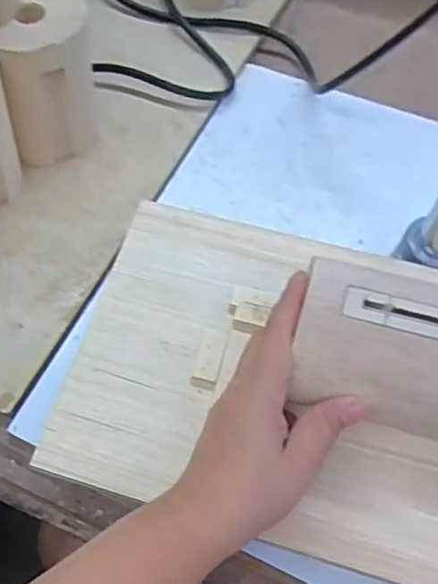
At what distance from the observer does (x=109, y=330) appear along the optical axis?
0.387 meters

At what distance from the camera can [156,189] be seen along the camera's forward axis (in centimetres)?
49.9

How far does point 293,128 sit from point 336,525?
0.340 metres

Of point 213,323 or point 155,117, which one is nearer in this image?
point 213,323

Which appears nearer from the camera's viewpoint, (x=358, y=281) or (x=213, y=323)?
(x=358, y=281)

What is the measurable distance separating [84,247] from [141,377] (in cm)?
13.2

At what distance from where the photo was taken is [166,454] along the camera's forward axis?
1.136ft

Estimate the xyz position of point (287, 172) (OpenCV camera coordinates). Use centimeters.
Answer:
(5.1, -9.1, 52.6)

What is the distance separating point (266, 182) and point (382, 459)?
0.835 feet

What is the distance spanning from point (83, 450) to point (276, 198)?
0.862 feet

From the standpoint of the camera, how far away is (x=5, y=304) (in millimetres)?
422

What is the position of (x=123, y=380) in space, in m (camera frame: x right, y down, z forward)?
(-0.059, 0.055, 0.368)

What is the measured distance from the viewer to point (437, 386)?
0.308 meters

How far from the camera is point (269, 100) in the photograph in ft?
1.844

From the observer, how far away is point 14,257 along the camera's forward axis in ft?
1.464

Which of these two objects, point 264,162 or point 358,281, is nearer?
point 358,281

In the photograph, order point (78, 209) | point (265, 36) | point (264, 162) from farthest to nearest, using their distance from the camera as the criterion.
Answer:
point (265, 36), point (264, 162), point (78, 209)

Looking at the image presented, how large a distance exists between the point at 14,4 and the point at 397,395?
358 millimetres

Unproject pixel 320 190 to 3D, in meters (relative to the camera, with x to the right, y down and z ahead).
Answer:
(0.076, -0.075, 0.516)

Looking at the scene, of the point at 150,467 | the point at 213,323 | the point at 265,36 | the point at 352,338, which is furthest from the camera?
the point at 265,36

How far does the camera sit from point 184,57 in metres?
0.579

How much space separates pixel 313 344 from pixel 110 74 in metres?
0.352

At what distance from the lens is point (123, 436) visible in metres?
0.349
